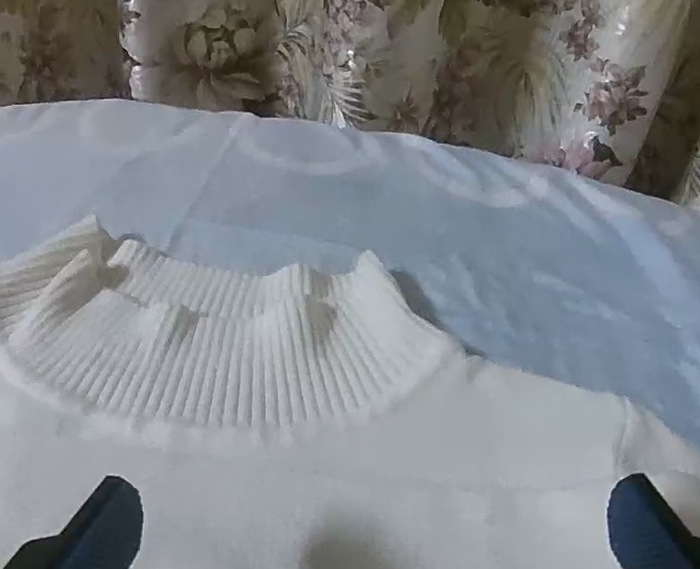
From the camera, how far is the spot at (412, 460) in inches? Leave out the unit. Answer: 6.7
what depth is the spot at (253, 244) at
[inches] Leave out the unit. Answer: 9.7
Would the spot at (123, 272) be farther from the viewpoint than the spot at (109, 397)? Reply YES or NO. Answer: YES
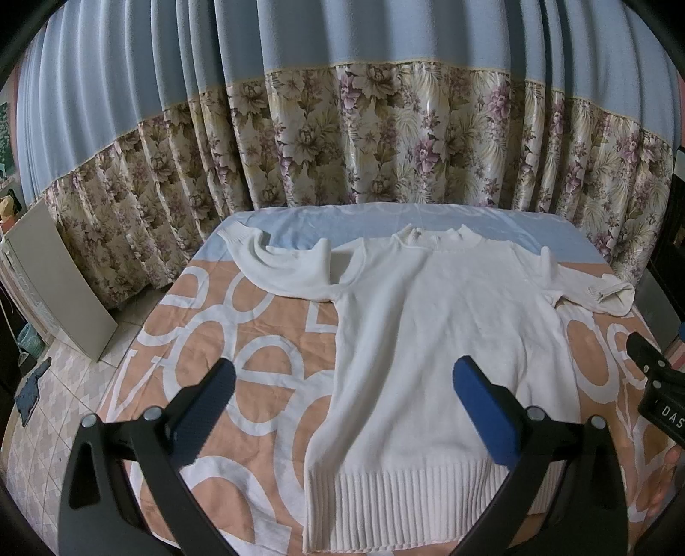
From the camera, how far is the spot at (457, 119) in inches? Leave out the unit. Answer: 25.4
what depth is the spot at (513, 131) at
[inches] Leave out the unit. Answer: 23.5
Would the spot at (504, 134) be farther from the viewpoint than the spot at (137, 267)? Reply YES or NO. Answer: NO
